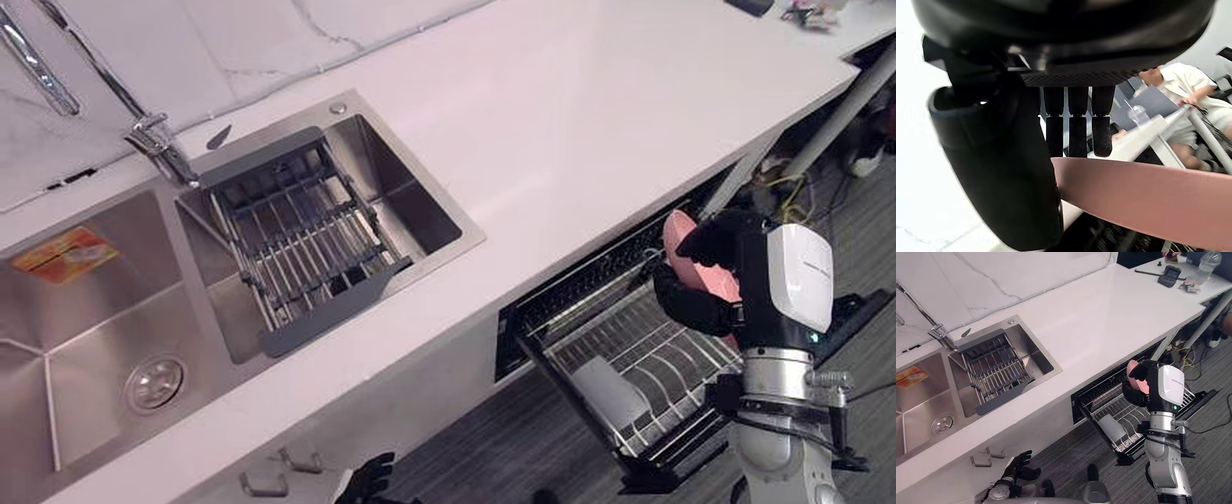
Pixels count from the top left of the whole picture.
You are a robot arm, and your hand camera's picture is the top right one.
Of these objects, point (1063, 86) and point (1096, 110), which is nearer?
point (1063, 86)

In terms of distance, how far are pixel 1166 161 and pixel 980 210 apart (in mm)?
579

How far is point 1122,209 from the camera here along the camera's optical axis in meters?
0.071

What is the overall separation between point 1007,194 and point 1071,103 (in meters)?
0.091

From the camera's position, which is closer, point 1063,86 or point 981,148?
point 981,148

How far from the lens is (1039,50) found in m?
0.050

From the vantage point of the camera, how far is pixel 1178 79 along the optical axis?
1.259 meters

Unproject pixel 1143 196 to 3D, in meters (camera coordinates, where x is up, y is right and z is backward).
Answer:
(-0.029, 0.033, -0.067)

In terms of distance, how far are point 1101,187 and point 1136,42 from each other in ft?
0.209

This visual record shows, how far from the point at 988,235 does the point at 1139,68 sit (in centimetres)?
23.0

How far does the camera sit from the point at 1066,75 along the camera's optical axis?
6.7 cm

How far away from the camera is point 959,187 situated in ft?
2.048

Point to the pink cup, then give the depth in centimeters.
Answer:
(1148, 188), 6.7 centimeters

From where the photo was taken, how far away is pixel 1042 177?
0.064m

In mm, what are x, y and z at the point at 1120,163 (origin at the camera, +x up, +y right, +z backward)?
(-17, 26, -77)

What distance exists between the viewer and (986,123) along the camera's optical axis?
48mm

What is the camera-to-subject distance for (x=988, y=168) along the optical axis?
0.176 feet
